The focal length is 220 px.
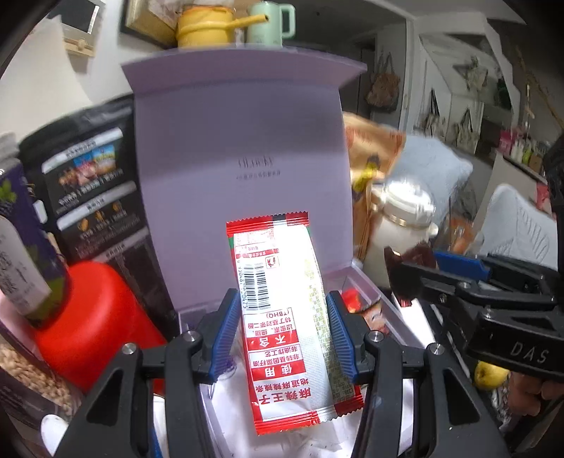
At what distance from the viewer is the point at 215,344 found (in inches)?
2.82

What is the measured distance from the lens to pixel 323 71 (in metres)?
0.170

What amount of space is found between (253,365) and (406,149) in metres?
0.759

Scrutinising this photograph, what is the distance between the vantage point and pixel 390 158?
21.2 centimetres

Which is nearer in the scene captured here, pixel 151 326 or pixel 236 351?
pixel 151 326

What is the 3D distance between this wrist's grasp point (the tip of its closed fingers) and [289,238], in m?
0.036

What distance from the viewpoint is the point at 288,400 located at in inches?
3.34

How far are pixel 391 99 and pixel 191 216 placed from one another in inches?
84.59

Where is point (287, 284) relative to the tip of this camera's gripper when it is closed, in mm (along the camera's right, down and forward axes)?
(4, -9, -11)

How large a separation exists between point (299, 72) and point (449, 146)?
2336 millimetres

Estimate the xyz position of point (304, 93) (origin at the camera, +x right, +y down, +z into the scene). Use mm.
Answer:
(26, -155, 194)

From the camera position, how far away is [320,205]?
23.2 centimetres

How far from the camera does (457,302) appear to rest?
74mm

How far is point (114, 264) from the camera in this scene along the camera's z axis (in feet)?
0.529

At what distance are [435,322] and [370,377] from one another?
0.285 metres

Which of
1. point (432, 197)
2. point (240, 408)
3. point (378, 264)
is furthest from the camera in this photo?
point (432, 197)

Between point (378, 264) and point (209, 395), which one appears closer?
point (209, 395)

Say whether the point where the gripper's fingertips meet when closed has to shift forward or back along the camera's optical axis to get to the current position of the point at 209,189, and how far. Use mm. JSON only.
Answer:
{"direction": "forward", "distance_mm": 55}

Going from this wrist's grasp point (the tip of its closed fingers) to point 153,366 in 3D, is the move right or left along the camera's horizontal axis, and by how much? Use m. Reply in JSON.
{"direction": "left", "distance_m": 0.047}

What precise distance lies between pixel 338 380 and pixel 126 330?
0.433 ft

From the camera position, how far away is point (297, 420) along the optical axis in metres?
0.079

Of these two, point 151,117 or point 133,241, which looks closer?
point 151,117

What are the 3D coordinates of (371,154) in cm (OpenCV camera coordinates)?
(10.8, -10.1, 23.0)

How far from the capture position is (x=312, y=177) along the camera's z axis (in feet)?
0.724

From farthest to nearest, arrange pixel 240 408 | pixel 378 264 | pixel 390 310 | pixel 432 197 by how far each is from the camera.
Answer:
pixel 432 197 > pixel 378 264 > pixel 390 310 > pixel 240 408

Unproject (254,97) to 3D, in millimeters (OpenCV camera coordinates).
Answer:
(-26, -137, 177)

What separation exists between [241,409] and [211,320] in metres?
0.161
